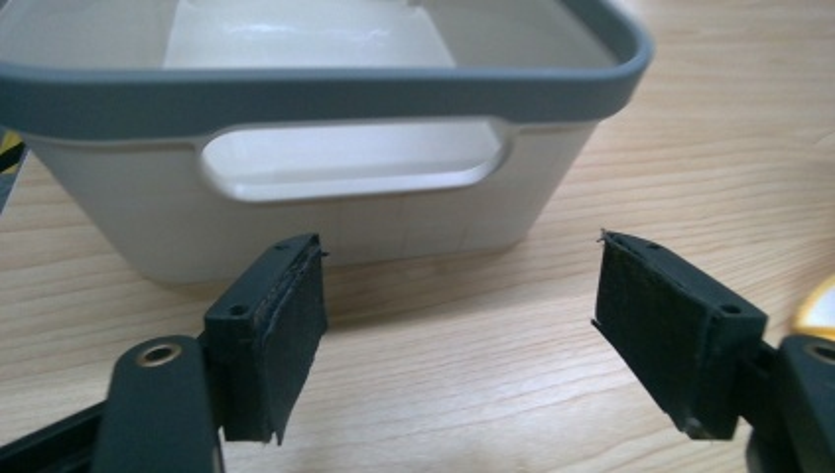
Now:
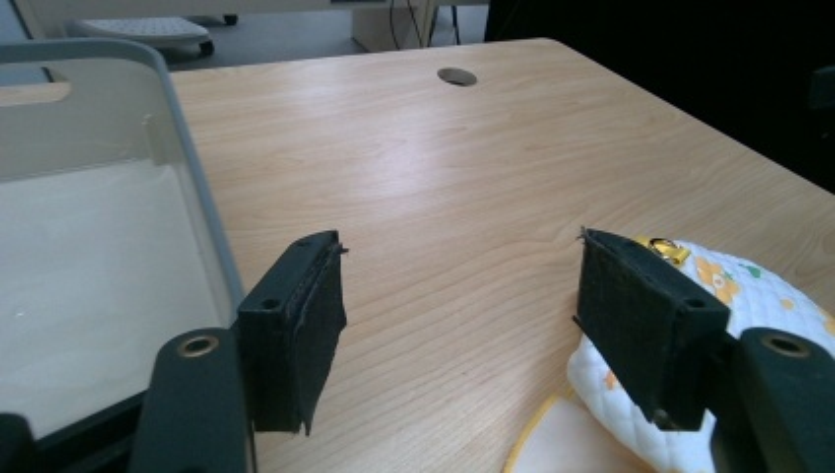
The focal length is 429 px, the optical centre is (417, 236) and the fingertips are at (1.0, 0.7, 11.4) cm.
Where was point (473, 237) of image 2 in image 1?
[723, 123]
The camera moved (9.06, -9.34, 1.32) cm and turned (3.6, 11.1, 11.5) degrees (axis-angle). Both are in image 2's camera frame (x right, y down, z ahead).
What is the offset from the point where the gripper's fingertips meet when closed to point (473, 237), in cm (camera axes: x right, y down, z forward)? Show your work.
In image 1: (723, 123)
Lens distortion: small
Corrected for the turn = (723, 123) rotated by (-3.6, -11.1, -11.5) degrees = (587, 117)
Disparity in y = 117 − 237 = -120 px
Pixels from centre = 117 − 236 = -119 px
Depth = (focal length × move down − pixels from centre × move ahead) / disparity = (429 × (-9.34) − (-119) × 1.32) / (-120) = (-4006.86 − (-157.08)) / (-120) = -3849.78 / (-120) = 32.1 cm
Right of the camera = (x − centre x) × depth / focal length = (473 − 417) × 32.1 / 429 = 4.2 cm
Down from the camera = (y − centre y) × depth / focal length = (237 − 236) × 32.1 / 429 = 0.1 cm
From the fingertips = (right, down, depth) − fingertips = (4.2, 0.1, 32.1) − (1.0, 0.7, 11.4) = (3.2, -0.6, 20.7) cm
Would the fingertips close on that exact spot? no
